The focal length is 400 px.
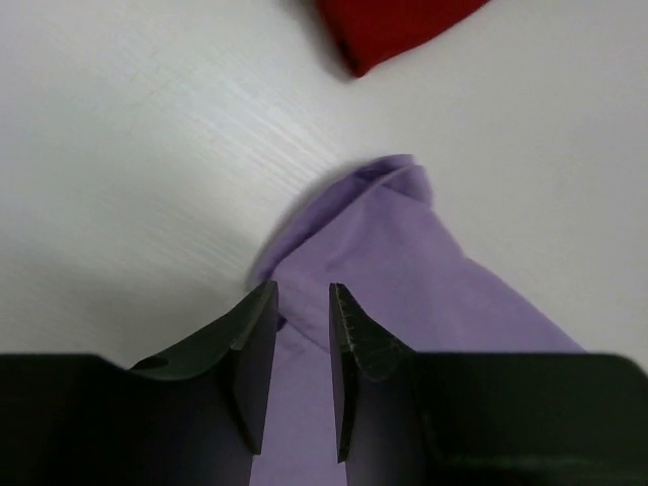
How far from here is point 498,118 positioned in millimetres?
257

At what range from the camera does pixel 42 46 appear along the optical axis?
17.0cm

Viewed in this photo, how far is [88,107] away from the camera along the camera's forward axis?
0.18 m

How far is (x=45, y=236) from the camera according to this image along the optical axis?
178 mm

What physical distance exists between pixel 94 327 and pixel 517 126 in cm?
27.9

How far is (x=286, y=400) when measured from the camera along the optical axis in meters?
0.23

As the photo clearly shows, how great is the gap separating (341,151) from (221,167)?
6.7 cm

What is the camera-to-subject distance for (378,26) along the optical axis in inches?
7.69

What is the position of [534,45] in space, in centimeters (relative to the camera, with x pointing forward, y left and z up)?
(26.0, -14.4, 13.4)

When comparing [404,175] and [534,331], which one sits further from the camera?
[534,331]

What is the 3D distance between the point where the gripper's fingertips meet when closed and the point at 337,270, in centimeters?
7.5

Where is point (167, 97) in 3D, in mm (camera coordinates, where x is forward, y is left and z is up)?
(189, 71, 71)

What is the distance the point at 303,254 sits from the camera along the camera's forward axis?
8.33 inches

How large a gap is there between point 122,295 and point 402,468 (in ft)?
0.61

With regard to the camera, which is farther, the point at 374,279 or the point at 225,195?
the point at 374,279

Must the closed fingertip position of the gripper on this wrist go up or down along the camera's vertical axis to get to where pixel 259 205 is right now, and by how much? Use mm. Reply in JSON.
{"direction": "up", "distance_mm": 39}

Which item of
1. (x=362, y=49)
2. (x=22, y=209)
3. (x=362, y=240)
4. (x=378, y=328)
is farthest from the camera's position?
(x=362, y=240)

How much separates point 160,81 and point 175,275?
94 millimetres

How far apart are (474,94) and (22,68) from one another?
24.0cm

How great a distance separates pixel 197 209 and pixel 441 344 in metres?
0.18

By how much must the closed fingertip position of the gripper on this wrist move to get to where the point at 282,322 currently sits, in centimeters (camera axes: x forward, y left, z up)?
(4.6, 1.1, -2.0)

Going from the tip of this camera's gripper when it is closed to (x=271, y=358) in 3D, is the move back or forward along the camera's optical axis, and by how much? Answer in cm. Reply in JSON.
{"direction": "back", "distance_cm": 2.0}

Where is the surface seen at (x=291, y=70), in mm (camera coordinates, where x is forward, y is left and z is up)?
(207, 13, 92)

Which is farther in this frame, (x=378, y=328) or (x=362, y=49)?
(x=362, y=49)

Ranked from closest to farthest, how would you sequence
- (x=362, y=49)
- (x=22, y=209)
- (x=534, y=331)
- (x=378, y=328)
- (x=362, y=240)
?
1. (x=378, y=328)
2. (x=22, y=209)
3. (x=362, y=49)
4. (x=362, y=240)
5. (x=534, y=331)

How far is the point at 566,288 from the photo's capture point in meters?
0.30

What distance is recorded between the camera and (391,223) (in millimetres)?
233
